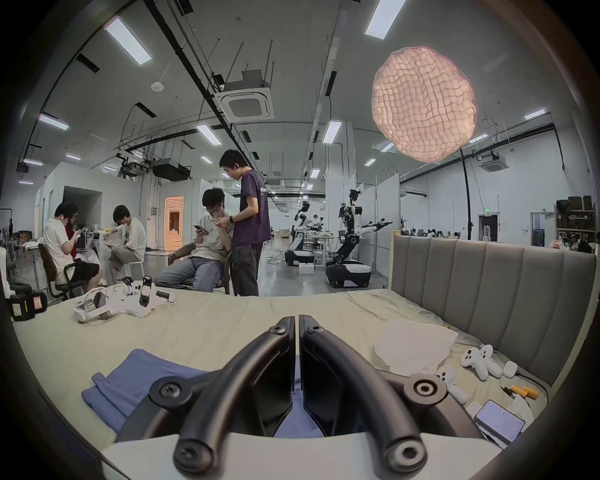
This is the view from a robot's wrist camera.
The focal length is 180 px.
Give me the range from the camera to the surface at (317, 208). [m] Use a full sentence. The camera is separated from the surface at (317, 208) by 7.259 metres.
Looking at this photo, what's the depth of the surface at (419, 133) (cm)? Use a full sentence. Relative to the camera, the surface at (419, 133) sits at a depth of 89.3 centimetres.
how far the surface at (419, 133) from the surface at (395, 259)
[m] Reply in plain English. Straight-line distance, the surface at (419, 133) to the surface at (395, 259): 0.885 metres.
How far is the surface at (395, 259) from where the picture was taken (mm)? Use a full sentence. The surface at (395, 259) has a depth from the camera of 1009 millimetres.
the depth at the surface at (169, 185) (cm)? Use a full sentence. The surface at (169, 185) appears at a camera distance of 596.9 centimetres.
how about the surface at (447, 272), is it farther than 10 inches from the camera yes
